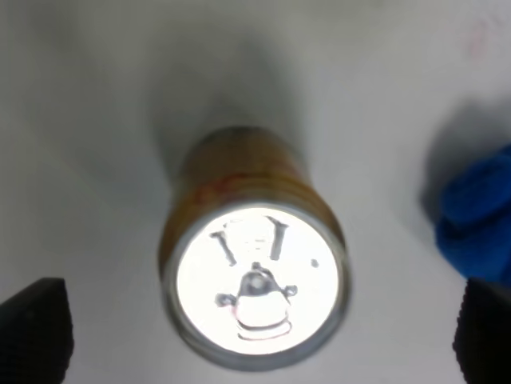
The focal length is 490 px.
Increasing the gripper's distance from the blue cloth located at (474, 224) requires a lateral move to the left.
With the blue cloth located at (474, 224) as the reference, the can located at (252, 259) lies to the left in the picture.
